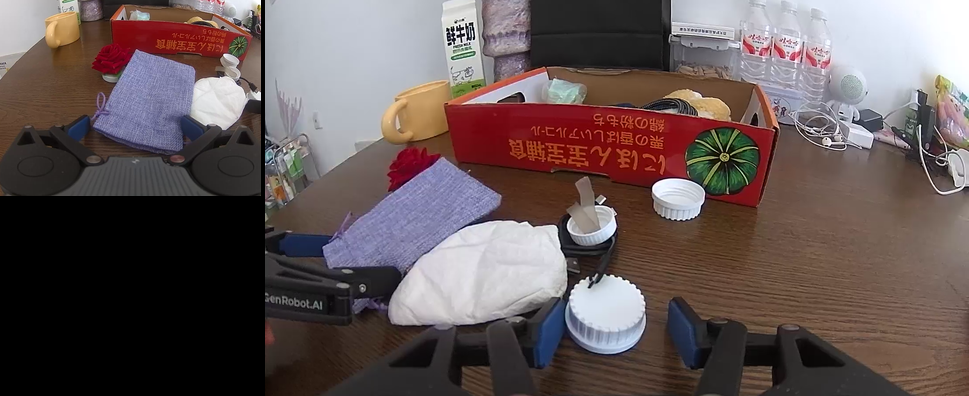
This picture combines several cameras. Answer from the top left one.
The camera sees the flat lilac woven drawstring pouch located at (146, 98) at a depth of 167 mm.
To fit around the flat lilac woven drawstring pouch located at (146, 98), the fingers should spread 91 mm.
